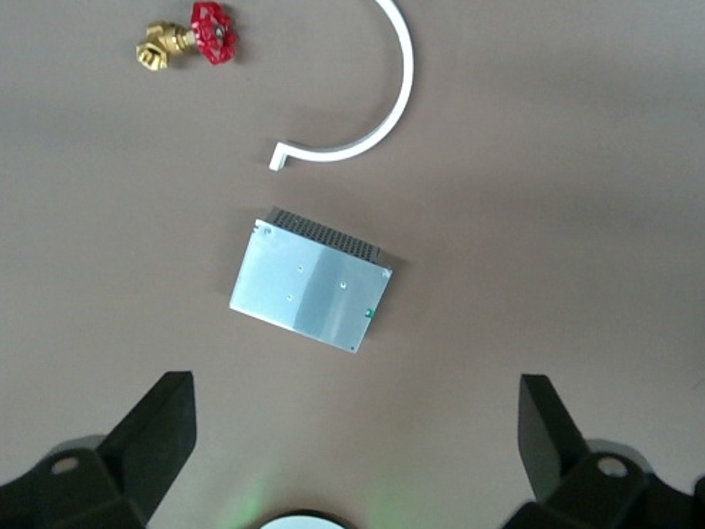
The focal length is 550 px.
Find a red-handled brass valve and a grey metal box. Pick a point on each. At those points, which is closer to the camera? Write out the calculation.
Red-handled brass valve: pixel (211, 33), depth ~ 43.1 cm
Grey metal box: pixel (311, 280), depth ~ 50.6 cm
Compare the depths: 43.1 < 50.6
Closer: red-handled brass valve
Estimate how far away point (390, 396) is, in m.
0.589
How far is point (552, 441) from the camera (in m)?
0.117
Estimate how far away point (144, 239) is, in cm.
54.2
